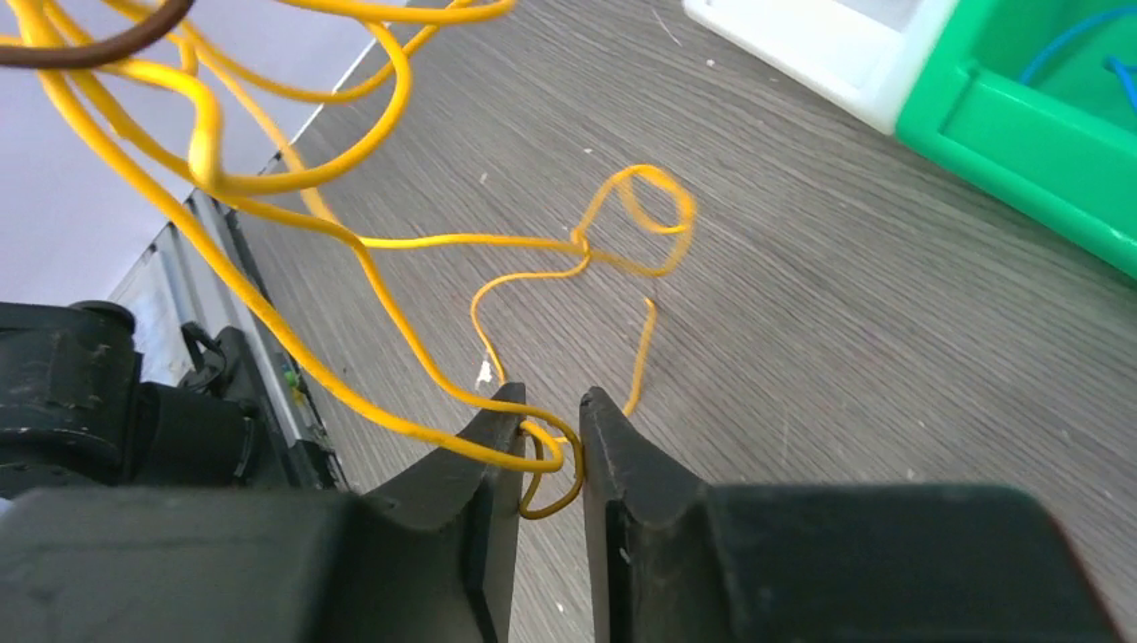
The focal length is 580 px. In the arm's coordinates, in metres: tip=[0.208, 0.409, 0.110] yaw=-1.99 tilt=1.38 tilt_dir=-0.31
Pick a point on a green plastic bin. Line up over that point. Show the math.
Green plastic bin: pixel (1035, 141)
Going straight down, the gripper lands at: (675, 472)
Gap right in the picture: about 0.130 m
Gap up in the picture: about 0.068 m
Picture right, in the arm's axes = (cos(yaw), sin(yaw)) = (cos(-1.99), sin(-1.99)) = (-0.407, -0.913)
Picture up, in the arm's axes = (-sin(yaw), cos(yaw)) = (0.913, -0.407)
Move = gap right * picture right + gap up * picture up = 0.130 * (-0.407, -0.913) + 0.068 * (0.913, -0.407) = (0.009, -0.146) m
Goal = tip + move = (0.208, 0.409) + (0.009, -0.146) = (0.217, 0.263) m
Distance to move = sqrt(0.009^2 + (-0.146)^2) = 0.146 m
Lined up to begin with (within 0.02 m)? 0.146 >= 0.02, so no
